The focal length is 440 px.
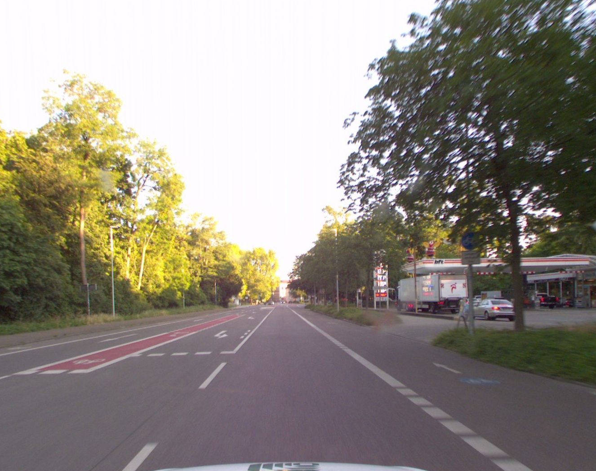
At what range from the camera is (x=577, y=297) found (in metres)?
48.9

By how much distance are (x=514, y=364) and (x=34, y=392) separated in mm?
9710

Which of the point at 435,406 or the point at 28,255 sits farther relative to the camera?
the point at 28,255

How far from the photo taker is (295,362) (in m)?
10.3

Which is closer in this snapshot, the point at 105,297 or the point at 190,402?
the point at 190,402

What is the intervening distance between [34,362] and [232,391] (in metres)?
7.91

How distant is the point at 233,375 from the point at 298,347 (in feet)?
18.1

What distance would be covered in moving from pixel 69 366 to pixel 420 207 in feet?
36.5

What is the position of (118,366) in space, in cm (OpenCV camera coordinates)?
(-449, 318, 1026)

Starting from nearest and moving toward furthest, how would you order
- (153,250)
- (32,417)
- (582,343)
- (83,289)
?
(32,417) < (582,343) < (83,289) < (153,250)

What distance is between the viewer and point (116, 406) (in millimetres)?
6120

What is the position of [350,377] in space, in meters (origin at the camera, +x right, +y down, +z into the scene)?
(1.01, 2.76, 8.30)

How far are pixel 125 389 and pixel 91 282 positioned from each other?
116 ft

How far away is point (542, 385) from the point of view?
753 cm

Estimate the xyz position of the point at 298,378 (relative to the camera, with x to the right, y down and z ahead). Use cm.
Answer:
(-2, 277, 828)

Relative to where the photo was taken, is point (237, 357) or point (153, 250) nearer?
point (237, 357)

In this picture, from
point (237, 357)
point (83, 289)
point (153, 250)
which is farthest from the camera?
point (153, 250)

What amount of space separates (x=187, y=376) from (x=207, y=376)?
40 cm

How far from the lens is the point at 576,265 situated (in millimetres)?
50541

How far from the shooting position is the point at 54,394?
7.10m

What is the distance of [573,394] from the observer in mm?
6795

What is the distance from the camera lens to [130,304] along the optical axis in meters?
43.1

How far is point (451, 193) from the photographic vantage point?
11522 millimetres
